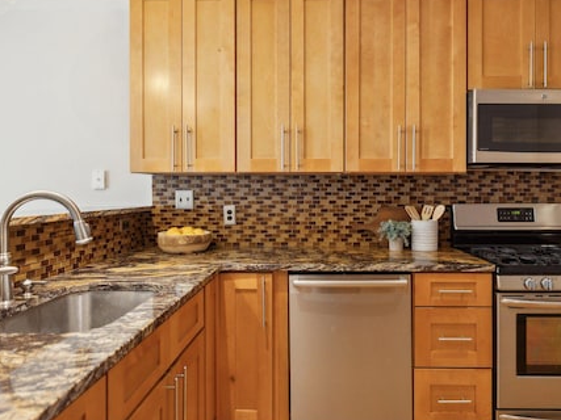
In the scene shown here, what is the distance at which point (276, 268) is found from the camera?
212cm

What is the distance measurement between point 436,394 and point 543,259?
79 centimetres

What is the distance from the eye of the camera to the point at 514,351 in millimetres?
2004

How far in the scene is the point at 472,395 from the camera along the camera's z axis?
206cm

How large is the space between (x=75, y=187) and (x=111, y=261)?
89cm

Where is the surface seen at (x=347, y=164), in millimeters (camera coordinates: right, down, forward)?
(345, -233, 2339)

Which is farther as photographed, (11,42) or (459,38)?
(11,42)

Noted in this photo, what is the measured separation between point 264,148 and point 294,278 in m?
0.70

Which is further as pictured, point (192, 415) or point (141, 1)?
point (141, 1)

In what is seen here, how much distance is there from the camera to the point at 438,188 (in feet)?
8.60

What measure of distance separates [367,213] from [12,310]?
71.2 inches

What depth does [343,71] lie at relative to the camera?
2311 millimetres

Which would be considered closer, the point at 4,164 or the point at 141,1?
the point at 141,1

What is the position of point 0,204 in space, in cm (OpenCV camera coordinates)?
(-169, -4, 293)

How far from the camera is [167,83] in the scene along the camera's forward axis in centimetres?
240

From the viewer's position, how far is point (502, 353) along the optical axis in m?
2.01

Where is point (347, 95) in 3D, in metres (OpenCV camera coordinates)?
(0.34, -0.59, 2.32)

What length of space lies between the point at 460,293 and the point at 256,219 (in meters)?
1.20

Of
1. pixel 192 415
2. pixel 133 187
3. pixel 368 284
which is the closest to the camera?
pixel 192 415

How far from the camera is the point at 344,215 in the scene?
8.75 feet

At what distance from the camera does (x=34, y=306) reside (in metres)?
1.49

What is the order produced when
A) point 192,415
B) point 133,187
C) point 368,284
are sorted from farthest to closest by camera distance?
point 133,187 > point 368,284 > point 192,415

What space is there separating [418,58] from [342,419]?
1773mm
